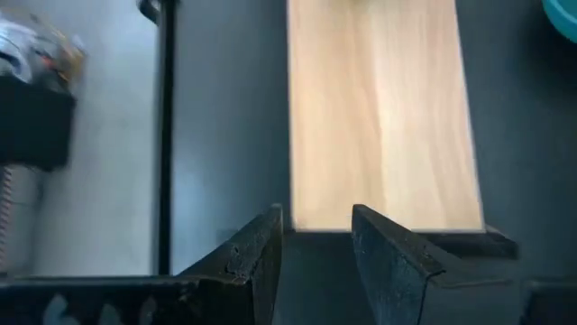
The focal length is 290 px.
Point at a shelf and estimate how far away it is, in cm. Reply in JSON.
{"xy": [379, 107], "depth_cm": 33.2}
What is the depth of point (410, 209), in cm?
30.2
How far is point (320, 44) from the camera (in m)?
0.374
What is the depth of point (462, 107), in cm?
29.1
